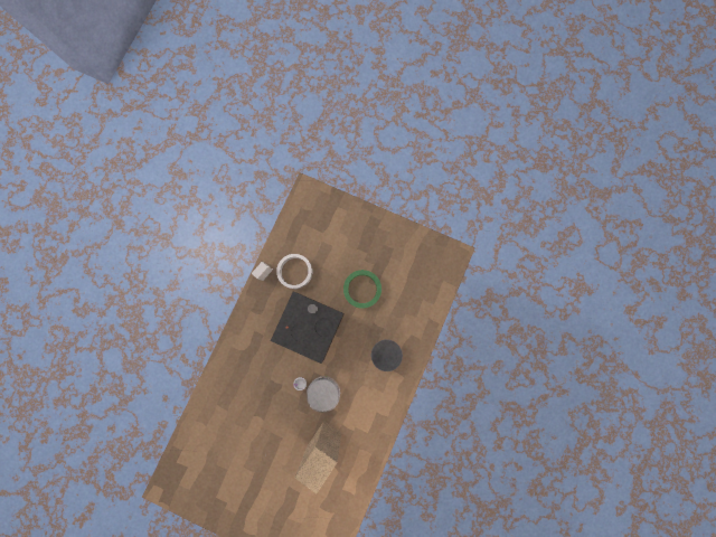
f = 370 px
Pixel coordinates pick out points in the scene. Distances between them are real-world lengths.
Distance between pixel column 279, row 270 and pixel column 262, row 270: 5 centimeters
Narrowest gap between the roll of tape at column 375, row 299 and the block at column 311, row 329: 3 centimeters
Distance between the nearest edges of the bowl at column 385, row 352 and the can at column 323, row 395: 11 centimeters
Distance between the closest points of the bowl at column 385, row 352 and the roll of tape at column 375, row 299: 9 centimeters
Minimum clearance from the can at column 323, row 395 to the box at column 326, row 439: 3 centimeters
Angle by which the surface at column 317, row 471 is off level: 0°
